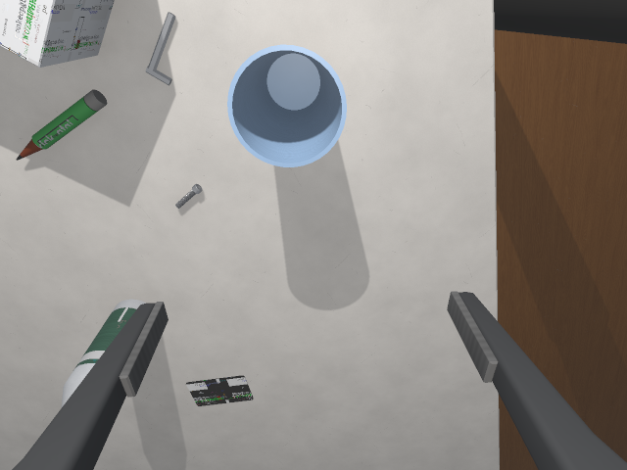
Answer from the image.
Q: Please state the horizontal and vertical adjustment that aligns the gripper's axis with the cup.
A: left 1.3cm, then up 1.2cm
Q: Please state the horizontal and vertical adjustment that aligns the gripper's axis with the marker.
A: left 21.1cm, then up 0.1cm
Q: Please state the horizontal and vertical adjustment that aligns the gripper's axis with the hex key.
A: left 11.8cm, then up 5.8cm
Q: Please state the horizontal and vertical adjustment that aligns the gripper's axis with point [337, 85].
A: right 2.1cm, then up 4.6cm
Q: Please state the horizontal and vertical adjustment that aligns the gripper's axis with point [262, 32].
A: left 3.3cm, then up 7.1cm
Q: Determine if the end effector, advanced 60cm along its pointing direction, would still be short of the bolt. (Y/N)
A: N
Q: left or right to line up w/ the bolt?
A: left
Q: how much further does the gripper need to advance to be level with the cup
A: 25.8cm
